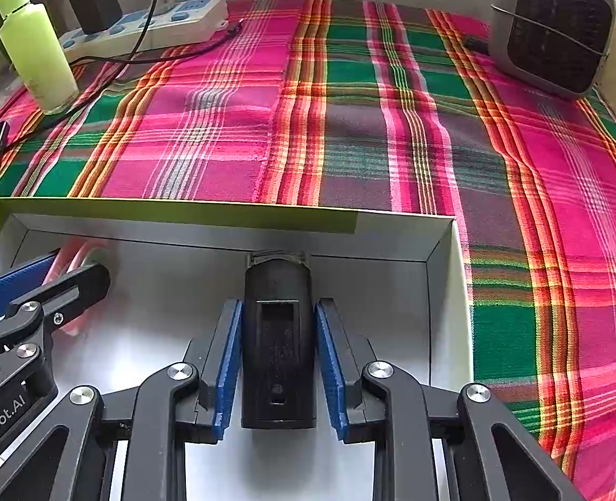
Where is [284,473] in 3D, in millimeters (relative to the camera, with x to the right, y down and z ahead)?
(-7, 85, 103)

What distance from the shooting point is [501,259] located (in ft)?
0.470

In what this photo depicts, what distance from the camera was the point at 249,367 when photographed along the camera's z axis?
0.104 metres

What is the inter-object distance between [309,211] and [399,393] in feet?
0.229

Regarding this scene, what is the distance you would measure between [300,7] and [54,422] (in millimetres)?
393

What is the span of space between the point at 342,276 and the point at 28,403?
0.127m

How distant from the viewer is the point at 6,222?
136 millimetres

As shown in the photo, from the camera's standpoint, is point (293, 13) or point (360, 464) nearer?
point (360, 464)

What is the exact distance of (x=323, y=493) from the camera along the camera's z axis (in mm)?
99

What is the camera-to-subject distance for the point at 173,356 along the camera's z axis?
0.408ft

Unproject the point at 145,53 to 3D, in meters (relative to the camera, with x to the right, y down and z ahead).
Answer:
(-0.159, -0.195, 0.253)

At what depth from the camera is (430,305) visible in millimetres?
130

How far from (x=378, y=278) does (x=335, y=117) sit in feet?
0.351

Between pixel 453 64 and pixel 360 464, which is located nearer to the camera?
pixel 360 464

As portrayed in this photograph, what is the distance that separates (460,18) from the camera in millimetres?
286

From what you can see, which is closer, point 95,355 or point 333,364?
point 333,364

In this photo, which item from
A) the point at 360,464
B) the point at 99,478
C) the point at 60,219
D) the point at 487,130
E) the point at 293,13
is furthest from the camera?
the point at 293,13

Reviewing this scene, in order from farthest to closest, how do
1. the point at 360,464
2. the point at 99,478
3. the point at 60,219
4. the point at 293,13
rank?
the point at 293,13 → the point at 60,219 → the point at 360,464 → the point at 99,478

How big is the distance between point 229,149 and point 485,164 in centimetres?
15.3

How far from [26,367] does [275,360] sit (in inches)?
3.10

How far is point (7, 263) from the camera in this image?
0.139 meters

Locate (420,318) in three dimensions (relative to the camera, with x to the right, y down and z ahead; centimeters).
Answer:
(4.7, 2.9, 13.0)

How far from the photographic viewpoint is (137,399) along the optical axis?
0.064 m
